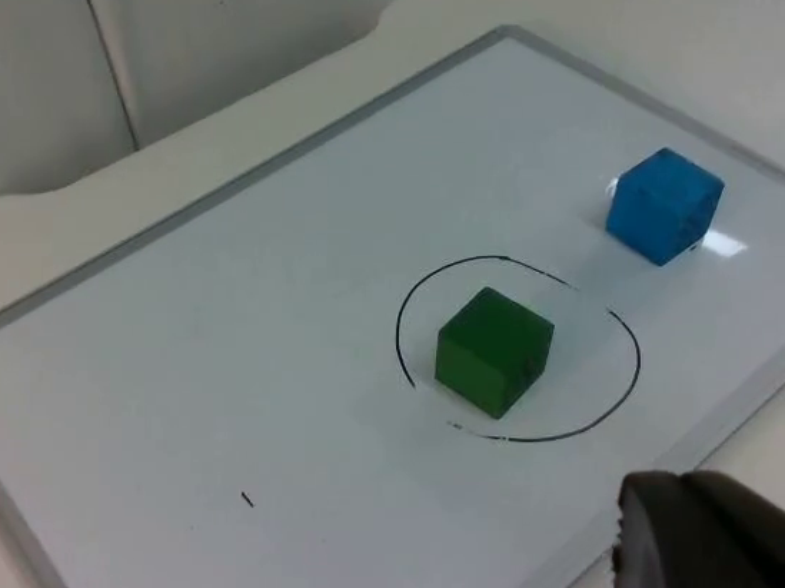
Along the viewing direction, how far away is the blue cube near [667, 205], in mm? 576 millimetres
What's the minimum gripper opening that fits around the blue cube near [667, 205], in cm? 7.6 centimetres
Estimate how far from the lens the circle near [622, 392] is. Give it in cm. 53.9 centimetres
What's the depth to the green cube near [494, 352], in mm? 505 millimetres
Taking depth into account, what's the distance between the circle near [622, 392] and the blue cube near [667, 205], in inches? 5.1 inches
